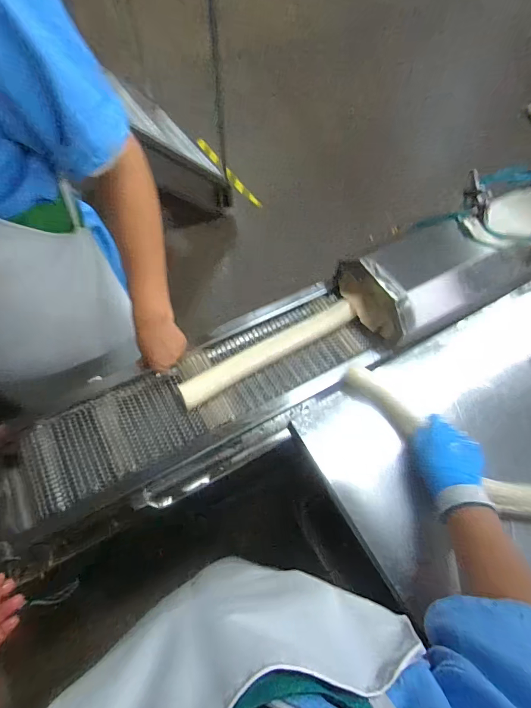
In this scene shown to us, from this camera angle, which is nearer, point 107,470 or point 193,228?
point 107,470

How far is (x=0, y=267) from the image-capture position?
1.778 ft

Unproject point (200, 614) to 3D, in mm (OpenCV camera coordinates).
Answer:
(-51, 204, 289)

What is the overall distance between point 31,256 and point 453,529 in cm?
71.1

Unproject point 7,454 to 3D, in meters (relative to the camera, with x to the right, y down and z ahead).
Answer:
(-0.515, 0.201, 0.736)

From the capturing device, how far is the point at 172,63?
190.8 centimetres

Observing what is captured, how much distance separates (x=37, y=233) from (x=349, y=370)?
529 mm

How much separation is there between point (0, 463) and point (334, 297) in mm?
743

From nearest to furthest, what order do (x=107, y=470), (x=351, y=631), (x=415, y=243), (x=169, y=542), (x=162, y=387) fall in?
1. (x=351, y=631)
2. (x=107, y=470)
3. (x=162, y=387)
4. (x=169, y=542)
5. (x=415, y=243)

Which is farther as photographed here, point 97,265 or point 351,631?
point 97,265

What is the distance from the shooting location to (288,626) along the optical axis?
270 mm

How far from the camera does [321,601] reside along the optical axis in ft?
1.035

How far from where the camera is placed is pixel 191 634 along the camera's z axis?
0.270 meters

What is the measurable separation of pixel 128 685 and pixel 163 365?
0.428 m

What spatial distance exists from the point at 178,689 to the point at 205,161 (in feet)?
6.833

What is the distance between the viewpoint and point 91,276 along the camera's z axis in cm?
63.7

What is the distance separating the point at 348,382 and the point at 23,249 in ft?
1.783

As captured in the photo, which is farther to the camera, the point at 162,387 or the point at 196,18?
the point at 196,18

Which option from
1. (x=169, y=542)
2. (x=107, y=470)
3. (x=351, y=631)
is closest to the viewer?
(x=351, y=631)

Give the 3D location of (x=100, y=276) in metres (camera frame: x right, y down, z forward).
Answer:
(-0.297, -0.140, 0.663)

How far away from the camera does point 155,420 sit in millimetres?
637

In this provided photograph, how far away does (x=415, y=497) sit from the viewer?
545mm

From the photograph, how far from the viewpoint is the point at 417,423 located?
590 mm
